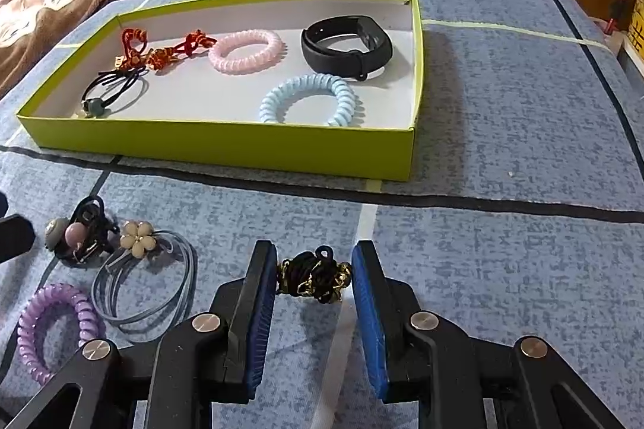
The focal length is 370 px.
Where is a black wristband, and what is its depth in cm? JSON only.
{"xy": [354, 63], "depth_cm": 20.8}
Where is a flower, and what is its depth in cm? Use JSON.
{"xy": [136, 238], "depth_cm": 14.7}
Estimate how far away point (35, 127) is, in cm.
20.6
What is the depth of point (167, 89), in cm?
24.3
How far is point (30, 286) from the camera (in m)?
0.148
